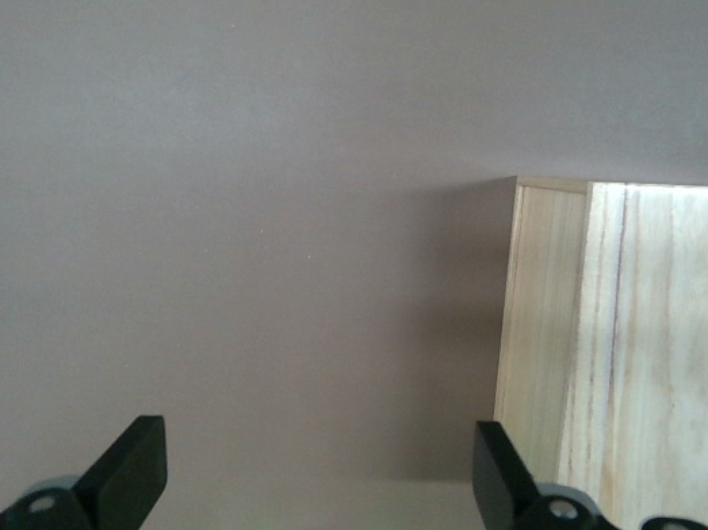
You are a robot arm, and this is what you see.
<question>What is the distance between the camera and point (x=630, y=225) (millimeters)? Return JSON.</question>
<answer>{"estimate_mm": 435}</answer>
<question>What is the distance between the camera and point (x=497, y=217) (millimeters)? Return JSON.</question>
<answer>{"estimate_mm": 646}</answer>
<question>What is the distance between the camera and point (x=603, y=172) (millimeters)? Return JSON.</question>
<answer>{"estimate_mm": 636}</answer>
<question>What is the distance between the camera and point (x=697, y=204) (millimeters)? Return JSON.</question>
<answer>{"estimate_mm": 431}</answer>
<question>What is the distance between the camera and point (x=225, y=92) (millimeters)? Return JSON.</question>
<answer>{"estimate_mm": 620}</answer>
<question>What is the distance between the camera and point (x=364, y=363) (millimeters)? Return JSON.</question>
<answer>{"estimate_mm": 681}</answer>
